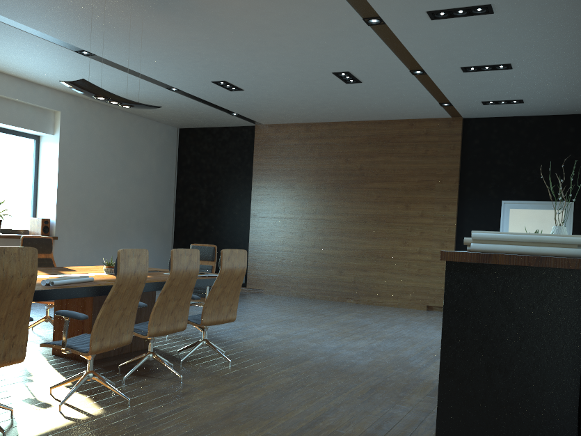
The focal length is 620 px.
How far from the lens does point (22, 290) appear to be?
11.8ft

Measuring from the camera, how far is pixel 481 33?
7281 millimetres

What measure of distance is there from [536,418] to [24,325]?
3006mm

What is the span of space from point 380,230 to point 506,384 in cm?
914

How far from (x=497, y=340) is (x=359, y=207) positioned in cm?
932

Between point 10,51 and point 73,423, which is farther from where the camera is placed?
point 10,51

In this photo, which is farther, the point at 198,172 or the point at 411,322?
the point at 198,172

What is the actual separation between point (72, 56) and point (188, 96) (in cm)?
261

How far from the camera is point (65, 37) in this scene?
26.6 ft

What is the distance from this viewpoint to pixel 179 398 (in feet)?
15.0

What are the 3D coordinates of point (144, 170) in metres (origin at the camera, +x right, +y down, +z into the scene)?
(-3.23, -1.05, 13.57)

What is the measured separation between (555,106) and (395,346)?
18.5 feet

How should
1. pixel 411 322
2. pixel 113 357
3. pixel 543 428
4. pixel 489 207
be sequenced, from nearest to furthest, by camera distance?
pixel 543 428, pixel 113 357, pixel 411 322, pixel 489 207

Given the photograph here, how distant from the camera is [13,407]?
408cm

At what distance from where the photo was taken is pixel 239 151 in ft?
45.9

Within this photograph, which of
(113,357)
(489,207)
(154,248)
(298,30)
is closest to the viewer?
(113,357)

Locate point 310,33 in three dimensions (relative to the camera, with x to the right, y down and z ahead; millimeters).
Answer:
(237, -2201, 7509)

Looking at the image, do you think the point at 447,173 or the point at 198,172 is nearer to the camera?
the point at 447,173

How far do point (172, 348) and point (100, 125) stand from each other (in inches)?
278

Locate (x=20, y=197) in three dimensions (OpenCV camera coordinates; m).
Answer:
(-4.94, -0.38, 11.14)

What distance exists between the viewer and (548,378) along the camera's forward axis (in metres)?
3.25

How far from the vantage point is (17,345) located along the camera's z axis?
3710mm

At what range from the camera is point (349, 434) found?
3973mm
